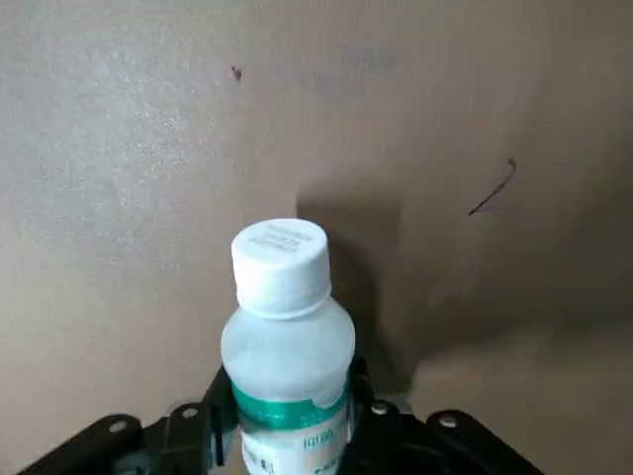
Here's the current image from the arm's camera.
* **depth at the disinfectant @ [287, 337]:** 111 mm
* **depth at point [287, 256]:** 106 mm
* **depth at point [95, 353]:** 193 mm
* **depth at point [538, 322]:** 136 mm
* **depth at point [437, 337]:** 148 mm
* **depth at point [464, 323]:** 142 mm
